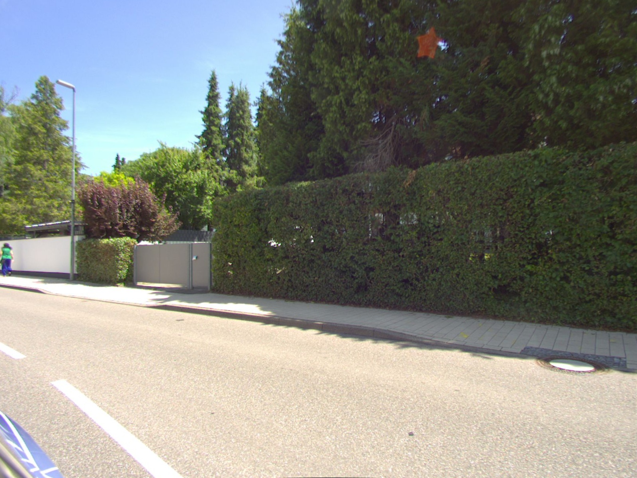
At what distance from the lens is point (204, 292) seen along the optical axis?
1275 centimetres

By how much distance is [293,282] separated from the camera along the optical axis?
32.5ft

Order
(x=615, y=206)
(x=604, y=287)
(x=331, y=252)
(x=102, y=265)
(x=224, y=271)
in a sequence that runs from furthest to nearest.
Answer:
(x=102, y=265) > (x=224, y=271) > (x=331, y=252) > (x=604, y=287) > (x=615, y=206)

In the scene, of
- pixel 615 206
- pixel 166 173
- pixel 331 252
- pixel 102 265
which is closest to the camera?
pixel 615 206

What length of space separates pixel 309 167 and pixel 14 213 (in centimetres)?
2154

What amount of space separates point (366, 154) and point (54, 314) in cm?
824

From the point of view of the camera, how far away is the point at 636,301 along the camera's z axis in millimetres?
5599

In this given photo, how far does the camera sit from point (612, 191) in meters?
5.81

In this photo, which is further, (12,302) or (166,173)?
(166,173)

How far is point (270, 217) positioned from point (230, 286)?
2.48 m

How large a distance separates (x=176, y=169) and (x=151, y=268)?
7731mm

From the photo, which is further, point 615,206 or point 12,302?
point 12,302

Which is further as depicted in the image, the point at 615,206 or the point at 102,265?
the point at 102,265

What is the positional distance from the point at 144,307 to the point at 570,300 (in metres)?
9.27

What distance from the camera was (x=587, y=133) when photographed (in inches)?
250

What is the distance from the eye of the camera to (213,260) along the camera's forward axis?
11.7 metres

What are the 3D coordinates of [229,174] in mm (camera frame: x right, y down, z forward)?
(-5647, -3988, 25396)

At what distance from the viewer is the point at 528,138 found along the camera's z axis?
7754 mm

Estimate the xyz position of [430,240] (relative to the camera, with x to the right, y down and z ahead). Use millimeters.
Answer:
(2143, 22, 7484)

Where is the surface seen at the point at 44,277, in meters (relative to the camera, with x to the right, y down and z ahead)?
(-12.93, 1.77, 19.26)

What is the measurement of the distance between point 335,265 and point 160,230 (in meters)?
11.1

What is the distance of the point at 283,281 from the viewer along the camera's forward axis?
32.1 ft

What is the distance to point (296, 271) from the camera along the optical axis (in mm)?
9511
